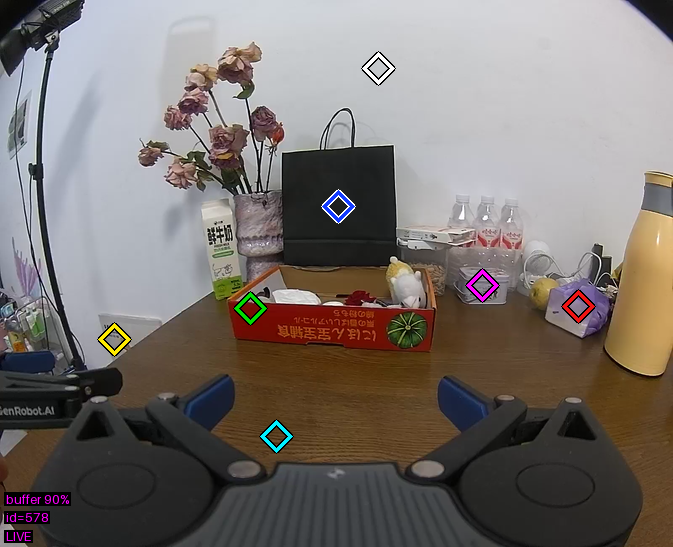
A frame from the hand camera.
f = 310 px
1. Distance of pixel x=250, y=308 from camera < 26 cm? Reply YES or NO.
NO.
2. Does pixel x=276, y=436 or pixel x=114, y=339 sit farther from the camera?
Pixel x=114, y=339.
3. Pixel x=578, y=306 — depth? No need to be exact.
44 cm.
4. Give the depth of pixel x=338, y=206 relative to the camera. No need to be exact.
64 cm.
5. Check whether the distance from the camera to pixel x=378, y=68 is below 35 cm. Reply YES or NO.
NO.
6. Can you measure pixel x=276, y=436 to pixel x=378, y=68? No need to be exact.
78 cm.
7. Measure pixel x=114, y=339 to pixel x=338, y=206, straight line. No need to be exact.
114 cm.
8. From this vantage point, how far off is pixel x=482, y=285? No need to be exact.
60 cm.
